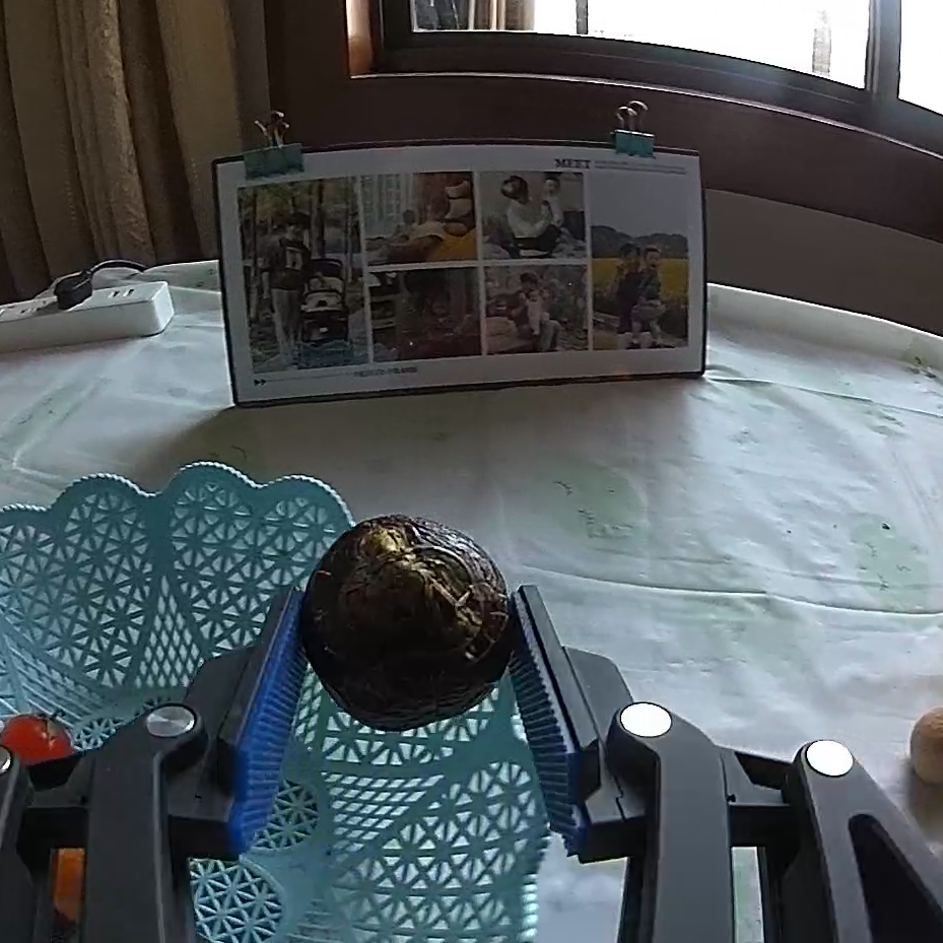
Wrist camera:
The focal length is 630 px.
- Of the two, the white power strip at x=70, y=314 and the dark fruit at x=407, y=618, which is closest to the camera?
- The closer one is the dark fruit.
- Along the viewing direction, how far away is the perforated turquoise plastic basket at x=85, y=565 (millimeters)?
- Depth: 204 mm.
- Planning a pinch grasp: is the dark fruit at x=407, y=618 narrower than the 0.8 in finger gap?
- No.
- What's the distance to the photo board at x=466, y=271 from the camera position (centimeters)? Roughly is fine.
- The camera is 34 cm from the photo board at x=466, y=271.
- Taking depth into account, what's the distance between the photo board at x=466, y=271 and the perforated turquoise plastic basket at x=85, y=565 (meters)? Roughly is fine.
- My estimate is 0.25 m.
